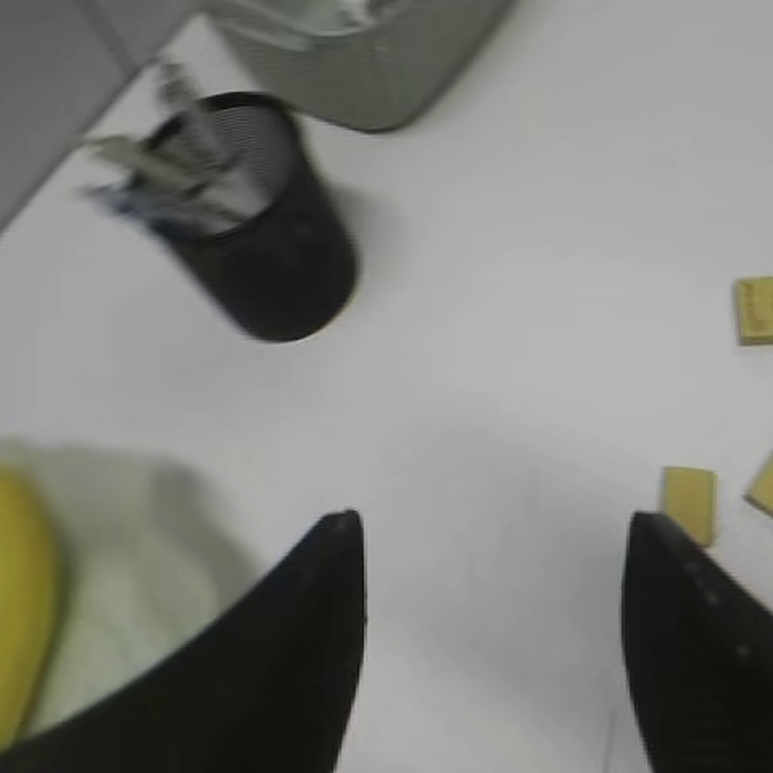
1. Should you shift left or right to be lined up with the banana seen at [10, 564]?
left
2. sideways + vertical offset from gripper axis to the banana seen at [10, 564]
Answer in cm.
left by 20.3 centimetres, down by 13.4 centimetres
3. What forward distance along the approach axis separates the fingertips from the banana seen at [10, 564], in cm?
18.7 centimetres
